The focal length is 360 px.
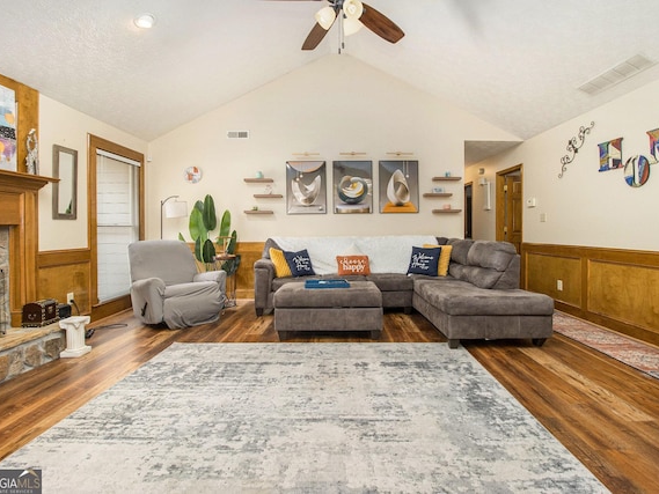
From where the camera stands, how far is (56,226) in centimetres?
355

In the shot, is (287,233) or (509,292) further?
(287,233)

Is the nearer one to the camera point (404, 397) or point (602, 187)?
point (404, 397)

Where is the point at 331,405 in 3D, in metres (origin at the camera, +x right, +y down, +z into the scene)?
(0.01, 0.87, 1.97)

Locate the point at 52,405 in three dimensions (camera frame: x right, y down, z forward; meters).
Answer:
(-1.56, 0.90, 2.06)

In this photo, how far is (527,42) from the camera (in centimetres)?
321

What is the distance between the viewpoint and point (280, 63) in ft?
15.8

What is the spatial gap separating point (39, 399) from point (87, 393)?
0.24 metres

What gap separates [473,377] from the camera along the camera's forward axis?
91.4 inches

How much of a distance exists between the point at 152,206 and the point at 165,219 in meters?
0.25

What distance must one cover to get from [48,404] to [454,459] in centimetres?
220

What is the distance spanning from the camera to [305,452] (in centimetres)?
155

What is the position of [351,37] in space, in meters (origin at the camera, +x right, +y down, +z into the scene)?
(0.29, -2.71, 4.62)

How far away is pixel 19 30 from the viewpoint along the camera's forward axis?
2.69 m

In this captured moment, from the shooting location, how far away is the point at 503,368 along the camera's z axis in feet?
8.19

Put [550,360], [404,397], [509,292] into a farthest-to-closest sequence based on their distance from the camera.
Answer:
[509,292]
[550,360]
[404,397]

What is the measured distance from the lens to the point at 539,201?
465 centimetres

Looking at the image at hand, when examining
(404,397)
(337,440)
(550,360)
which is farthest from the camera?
(550,360)

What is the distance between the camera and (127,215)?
16.0 ft

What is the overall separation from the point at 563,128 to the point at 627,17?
1747 mm

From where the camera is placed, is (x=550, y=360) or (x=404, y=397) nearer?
(x=404, y=397)

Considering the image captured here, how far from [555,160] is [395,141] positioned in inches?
81.1

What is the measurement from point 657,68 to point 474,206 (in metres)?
4.04
